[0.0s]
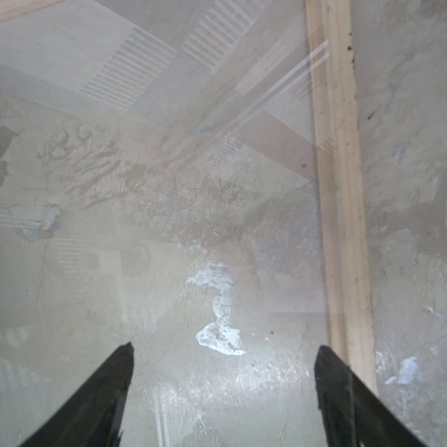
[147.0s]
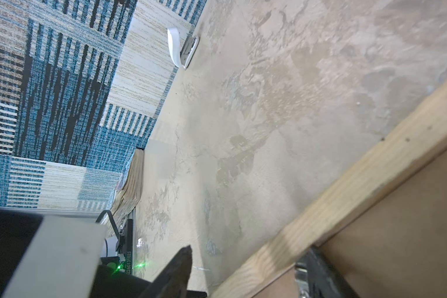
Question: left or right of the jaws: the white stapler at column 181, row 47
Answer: left

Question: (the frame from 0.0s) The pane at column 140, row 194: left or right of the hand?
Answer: left

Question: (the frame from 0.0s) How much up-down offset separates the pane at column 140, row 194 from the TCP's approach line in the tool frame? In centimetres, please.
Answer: 2.1 up

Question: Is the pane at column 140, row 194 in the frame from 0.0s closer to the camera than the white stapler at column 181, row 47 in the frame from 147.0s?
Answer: yes

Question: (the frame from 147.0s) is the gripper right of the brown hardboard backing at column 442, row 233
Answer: no

